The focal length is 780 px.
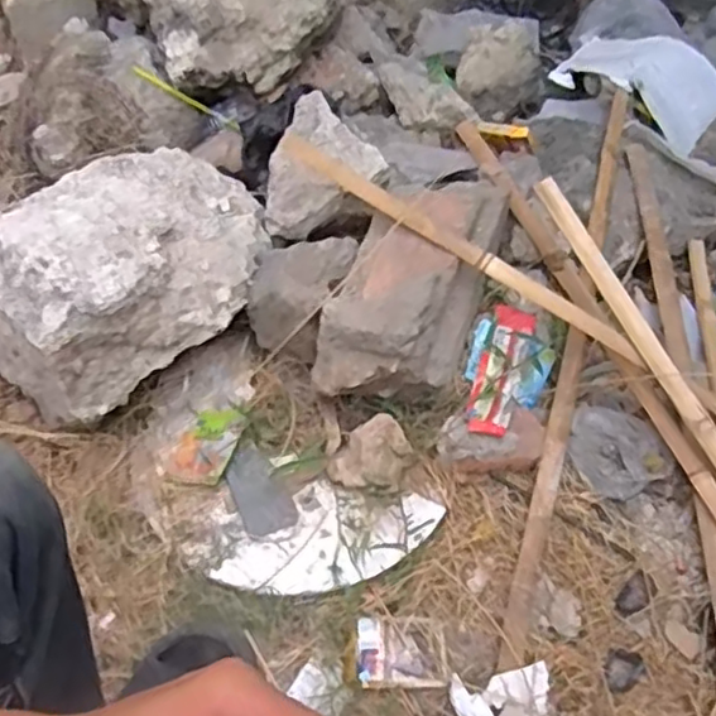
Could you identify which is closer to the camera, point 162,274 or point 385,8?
point 162,274

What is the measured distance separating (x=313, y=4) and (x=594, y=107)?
458mm

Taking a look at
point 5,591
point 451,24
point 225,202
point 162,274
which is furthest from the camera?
point 451,24

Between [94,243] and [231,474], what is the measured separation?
29.0 centimetres

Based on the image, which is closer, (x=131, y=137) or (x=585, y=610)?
(x=585, y=610)

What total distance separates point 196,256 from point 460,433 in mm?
371

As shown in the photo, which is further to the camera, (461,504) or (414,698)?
(461,504)

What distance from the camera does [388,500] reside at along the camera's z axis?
2.903ft

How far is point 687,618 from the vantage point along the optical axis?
2.651 feet

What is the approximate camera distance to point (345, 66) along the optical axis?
1237mm

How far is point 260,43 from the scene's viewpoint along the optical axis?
110.8 cm

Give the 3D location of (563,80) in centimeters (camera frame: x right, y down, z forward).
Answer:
(34.1, -45.7, 128.3)

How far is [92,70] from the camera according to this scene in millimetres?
1139

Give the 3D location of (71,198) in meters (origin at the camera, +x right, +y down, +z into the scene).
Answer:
(-0.311, -0.173, 0.899)

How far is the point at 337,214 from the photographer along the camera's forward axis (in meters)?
1.078

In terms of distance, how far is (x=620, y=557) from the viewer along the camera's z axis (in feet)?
2.788

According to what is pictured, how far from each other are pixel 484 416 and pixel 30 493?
0.590 metres

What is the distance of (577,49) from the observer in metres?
1.348

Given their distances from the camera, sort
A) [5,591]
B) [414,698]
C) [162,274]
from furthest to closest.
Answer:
[162,274] → [414,698] → [5,591]

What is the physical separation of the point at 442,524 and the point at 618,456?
0.236 metres

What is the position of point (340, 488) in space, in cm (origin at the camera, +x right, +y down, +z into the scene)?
(-1.9, 15.1, 90.6)

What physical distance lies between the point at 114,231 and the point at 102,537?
0.331 meters

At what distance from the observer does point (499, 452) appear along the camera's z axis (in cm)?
89.8
